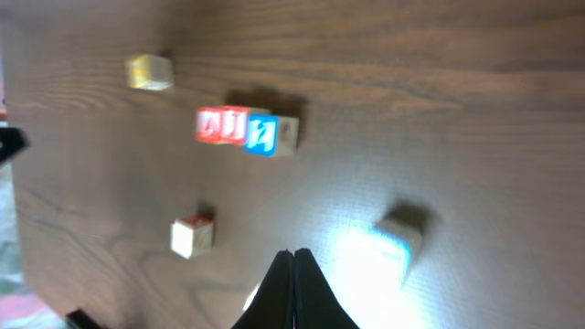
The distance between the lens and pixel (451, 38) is 185 mm.
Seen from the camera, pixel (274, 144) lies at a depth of 232 mm.
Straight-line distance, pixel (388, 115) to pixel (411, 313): 145 mm.
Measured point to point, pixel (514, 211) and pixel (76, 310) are 723 mm apart.
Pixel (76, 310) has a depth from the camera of 570 mm.
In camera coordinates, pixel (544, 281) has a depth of 170 mm.
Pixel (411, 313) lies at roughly 214 mm from the camera.
